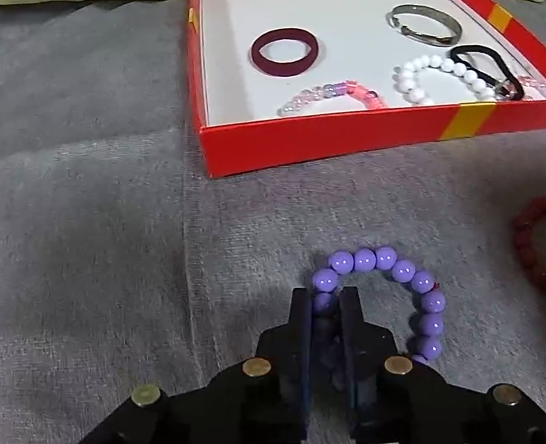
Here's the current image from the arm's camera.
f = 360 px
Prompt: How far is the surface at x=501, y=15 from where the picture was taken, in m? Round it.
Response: Close to 0.23 m.

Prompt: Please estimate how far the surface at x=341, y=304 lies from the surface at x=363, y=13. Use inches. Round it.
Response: It comes to 10 in.

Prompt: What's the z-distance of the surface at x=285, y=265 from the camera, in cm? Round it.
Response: The camera is 14 cm from the surface at x=285, y=265.

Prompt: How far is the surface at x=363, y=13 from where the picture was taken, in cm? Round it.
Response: It's roughly 25 cm from the lens.

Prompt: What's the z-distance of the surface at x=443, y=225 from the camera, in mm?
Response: About 149 mm from the camera.

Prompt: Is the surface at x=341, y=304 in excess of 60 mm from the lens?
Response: Yes

